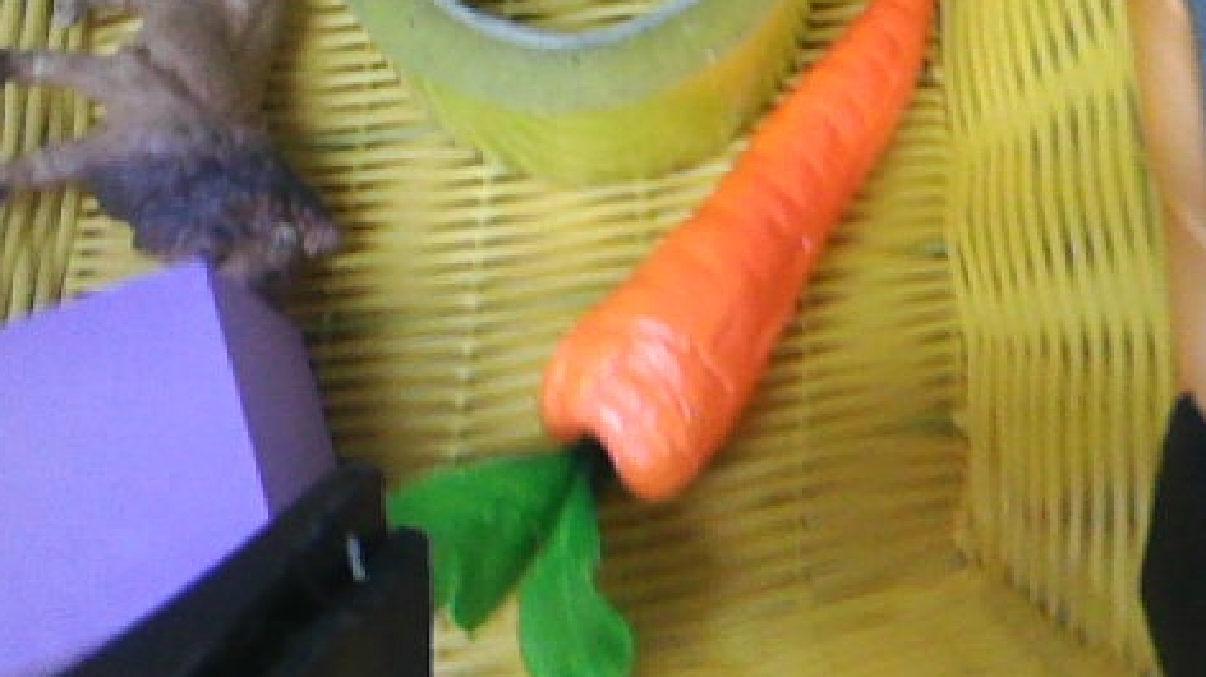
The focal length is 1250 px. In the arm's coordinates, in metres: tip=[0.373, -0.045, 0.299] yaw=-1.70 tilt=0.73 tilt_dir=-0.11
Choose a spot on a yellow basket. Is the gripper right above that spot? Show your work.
Yellow basket: pixel (882, 609)
Where the gripper would land: (798, 627)
Offset right in the image ≈ 0.018 m
Offset up in the image ≈ 0.004 m
Image right, in the arm's axes = (cos(yaw), sin(yaw)) = (cos(-1.70), sin(-1.70)) = (-0.129, -0.992)
Image up, in the arm's axes = (-sin(yaw), cos(yaw)) = (0.992, -0.129)
Move = offset right × image right + offset up × image up = 0.018 × (-0.129, -0.992) + 0.004 × (0.992, -0.129) = (0.002, -0.018) m
Target = tip + move = (0.373, -0.045) + (0.002, -0.018) = (0.375, -0.063) m
Length of the move = √(0.002² + (-0.018)²) = 0.018 m
Lined up (within 0.02 m)? 0.018 < 0.02, so yes
